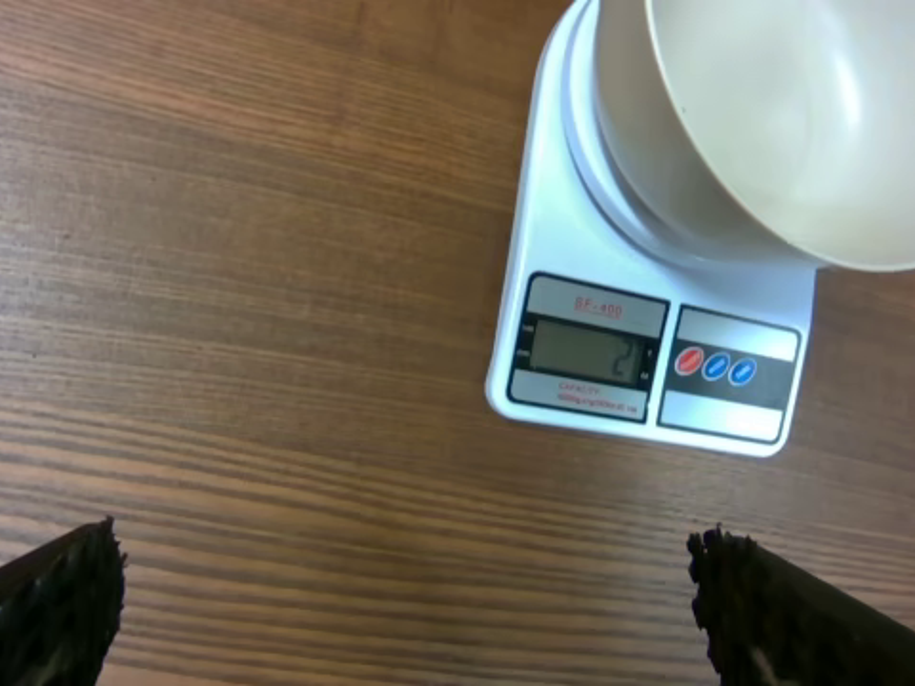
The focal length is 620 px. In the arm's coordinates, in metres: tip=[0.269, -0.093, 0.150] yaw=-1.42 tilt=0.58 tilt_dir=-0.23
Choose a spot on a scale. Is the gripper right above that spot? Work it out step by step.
Scale: pixel (652, 342)
Spot straight below the gripper: (325, 456)
Offset right in the picture: about 0.139 m
Offset up in the picture: about 0.049 m
Picture right, in the arm's axes = (cos(yaw), sin(yaw)) = (cos(-1.42), sin(-1.42)) = (0.150, -0.989)
Picture up, in the arm's axes = (-sin(yaw), cos(yaw)) = (0.989, 0.150)
Move = offset right * picture right + offset up * picture up = 0.139 * (0.150, -0.989) + 0.049 * (0.989, 0.150) = (0.069, -0.130) m
Goal = tip + move = (0.269, -0.093) + (0.069, -0.130) = (0.338, -0.223) m
Distance to move = sqrt(0.069^2 + (-0.130)^2) = 0.147 m
Lined up (within 0.02 m)? 0.147 >= 0.02, so no
